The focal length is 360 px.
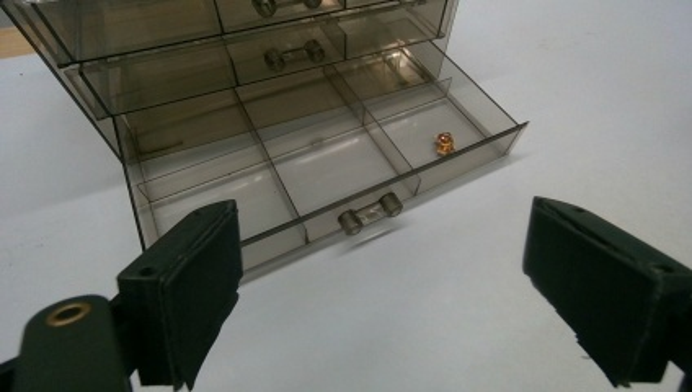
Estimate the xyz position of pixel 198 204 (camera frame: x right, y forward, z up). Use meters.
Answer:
(-0.088, 0.210, -0.005)

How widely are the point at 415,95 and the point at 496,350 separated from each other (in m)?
0.184

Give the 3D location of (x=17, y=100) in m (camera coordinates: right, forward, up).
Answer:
(-0.241, 0.258, 0.070)

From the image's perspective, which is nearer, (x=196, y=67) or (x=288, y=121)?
(x=196, y=67)

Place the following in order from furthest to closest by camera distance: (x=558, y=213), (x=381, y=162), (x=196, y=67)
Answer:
(x=381, y=162) > (x=196, y=67) > (x=558, y=213)

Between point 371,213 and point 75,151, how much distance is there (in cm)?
20.0

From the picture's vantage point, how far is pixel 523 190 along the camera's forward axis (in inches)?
8.81

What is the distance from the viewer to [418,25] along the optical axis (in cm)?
23.7

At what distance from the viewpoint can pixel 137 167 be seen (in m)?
0.225

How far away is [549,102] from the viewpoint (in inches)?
10.81

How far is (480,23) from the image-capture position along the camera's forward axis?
1.110 ft

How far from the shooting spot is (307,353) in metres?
0.166

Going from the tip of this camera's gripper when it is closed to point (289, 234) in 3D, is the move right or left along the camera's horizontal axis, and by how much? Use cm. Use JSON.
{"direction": "left", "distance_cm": 3.8}

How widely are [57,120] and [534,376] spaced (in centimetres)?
33.2

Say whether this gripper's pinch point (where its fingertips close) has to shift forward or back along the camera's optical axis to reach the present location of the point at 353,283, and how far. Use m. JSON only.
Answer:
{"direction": "forward", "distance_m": 0.072}

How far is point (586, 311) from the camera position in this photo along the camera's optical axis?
7.5 cm

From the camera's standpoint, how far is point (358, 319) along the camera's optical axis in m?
0.175

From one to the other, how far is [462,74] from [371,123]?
0.238ft

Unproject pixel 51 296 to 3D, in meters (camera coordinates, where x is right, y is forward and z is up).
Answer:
(-0.149, 0.177, -0.051)

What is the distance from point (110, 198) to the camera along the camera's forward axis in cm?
21.2

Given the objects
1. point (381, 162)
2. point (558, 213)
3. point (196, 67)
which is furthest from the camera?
point (381, 162)

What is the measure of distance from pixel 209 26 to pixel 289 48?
0.151 feet

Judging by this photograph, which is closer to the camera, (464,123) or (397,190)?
(397,190)

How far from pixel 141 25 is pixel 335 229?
141 millimetres

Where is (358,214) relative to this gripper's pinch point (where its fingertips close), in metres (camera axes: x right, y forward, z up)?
(-0.003, 0.077, -0.002)

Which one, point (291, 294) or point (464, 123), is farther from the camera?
point (464, 123)

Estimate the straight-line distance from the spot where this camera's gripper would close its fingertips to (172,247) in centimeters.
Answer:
6.2
